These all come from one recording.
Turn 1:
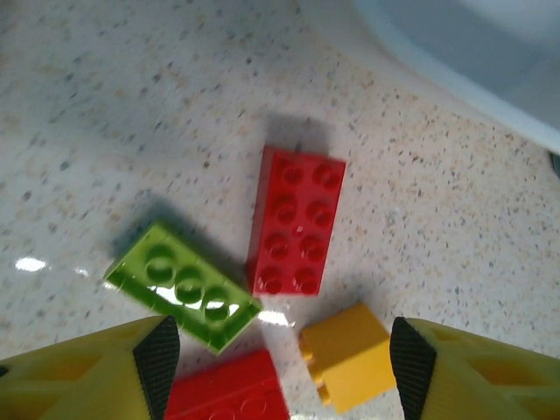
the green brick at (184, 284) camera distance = 14.9cm
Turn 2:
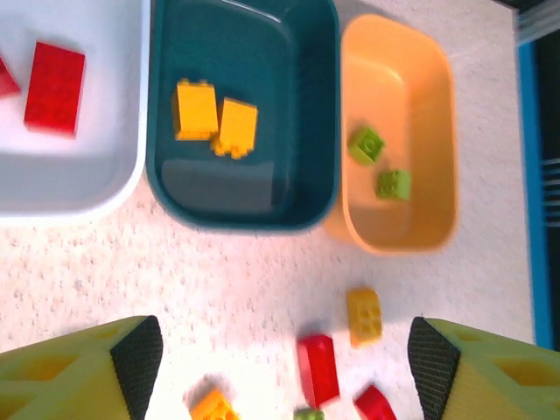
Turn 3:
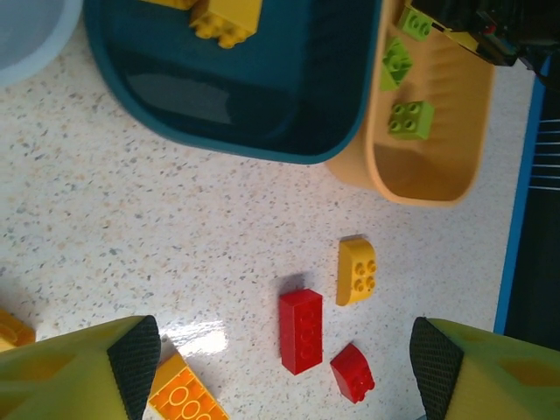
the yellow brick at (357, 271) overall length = 6.3cm
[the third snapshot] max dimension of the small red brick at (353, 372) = 5.1cm
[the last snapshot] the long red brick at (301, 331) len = 6.9cm
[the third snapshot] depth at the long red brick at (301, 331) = 28.1cm
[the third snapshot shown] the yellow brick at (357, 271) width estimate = 3.6cm
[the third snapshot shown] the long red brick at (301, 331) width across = 3.6cm
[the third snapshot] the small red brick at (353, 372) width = 3.5cm
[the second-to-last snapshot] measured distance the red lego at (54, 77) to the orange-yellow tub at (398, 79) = 37.6cm
